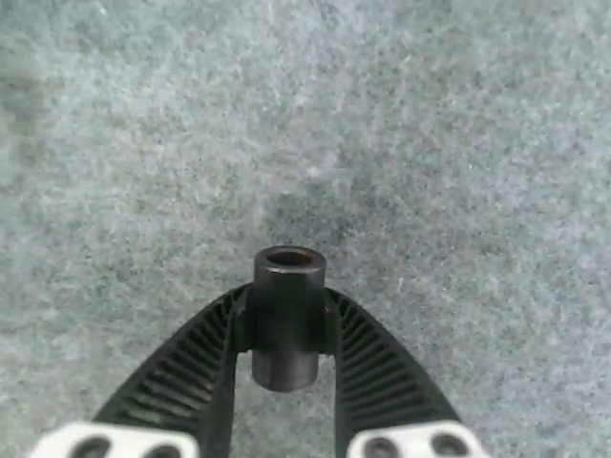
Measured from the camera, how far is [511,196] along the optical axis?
14.6 cm

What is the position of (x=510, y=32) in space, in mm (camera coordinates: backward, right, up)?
(-143, 65, 65)

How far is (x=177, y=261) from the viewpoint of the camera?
0.135 meters

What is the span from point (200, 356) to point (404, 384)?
4.4cm

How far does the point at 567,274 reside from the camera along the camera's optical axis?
150mm

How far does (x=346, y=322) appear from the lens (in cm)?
11.1

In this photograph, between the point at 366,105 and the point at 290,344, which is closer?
the point at 290,344

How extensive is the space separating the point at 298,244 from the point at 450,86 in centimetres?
7.2

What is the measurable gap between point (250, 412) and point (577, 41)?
165 mm

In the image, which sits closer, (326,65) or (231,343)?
(231,343)

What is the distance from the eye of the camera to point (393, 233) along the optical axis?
142 millimetres

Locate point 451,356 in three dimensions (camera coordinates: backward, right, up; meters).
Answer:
(-0.146, 0.046, -0.043)

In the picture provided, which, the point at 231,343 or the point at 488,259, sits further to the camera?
the point at 488,259

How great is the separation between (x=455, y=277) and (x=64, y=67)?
0.140 meters

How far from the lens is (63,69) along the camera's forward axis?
0.129m

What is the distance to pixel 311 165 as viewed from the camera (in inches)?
5.43

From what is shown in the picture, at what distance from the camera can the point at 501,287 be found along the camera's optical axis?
0.147 metres

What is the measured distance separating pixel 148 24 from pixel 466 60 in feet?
0.331

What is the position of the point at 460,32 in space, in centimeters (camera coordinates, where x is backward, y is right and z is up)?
(-14.1, 4.8, 6.4)

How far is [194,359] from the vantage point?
9.5cm
